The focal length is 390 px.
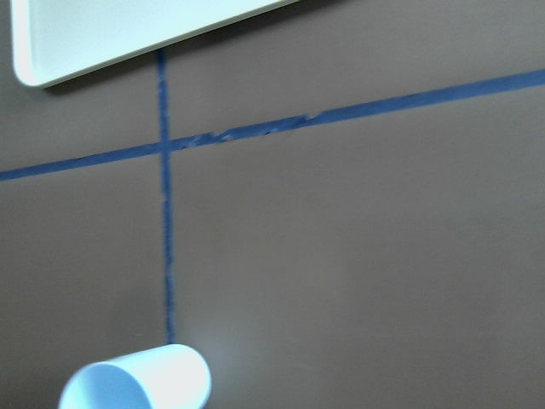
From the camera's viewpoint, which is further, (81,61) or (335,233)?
(81,61)

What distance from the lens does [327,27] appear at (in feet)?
0.990

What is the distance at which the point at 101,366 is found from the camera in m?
0.254

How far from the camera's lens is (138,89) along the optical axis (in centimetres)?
35.6

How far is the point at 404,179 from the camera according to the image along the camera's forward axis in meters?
0.277

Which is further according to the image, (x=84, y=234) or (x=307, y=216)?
(x=84, y=234)

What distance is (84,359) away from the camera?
0.357m

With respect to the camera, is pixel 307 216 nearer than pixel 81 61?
Yes

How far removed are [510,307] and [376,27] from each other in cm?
21.3

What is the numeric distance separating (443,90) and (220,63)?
17.7 cm

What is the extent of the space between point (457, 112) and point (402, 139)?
39mm

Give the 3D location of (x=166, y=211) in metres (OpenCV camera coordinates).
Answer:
(-0.092, 0.007, 0.339)

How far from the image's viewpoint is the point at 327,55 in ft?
0.986

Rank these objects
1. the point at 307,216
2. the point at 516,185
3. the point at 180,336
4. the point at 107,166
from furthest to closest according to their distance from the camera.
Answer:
1. the point at 107,166
2. the point at 180,336
3. the point at 307,216
4. the point at 516,185

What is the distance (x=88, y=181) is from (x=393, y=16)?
11.65 inches

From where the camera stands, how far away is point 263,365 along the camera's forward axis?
11.89 inches

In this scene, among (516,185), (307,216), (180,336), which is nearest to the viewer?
(516,185)

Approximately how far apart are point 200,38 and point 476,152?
238 millimetres

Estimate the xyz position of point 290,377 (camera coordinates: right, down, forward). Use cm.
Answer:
(1.3, 13.1, 29.5)

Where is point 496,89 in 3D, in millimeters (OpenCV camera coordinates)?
(148, -75, 261)

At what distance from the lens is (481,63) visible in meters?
0.265

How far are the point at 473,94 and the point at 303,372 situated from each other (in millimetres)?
230

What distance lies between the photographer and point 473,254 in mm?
260
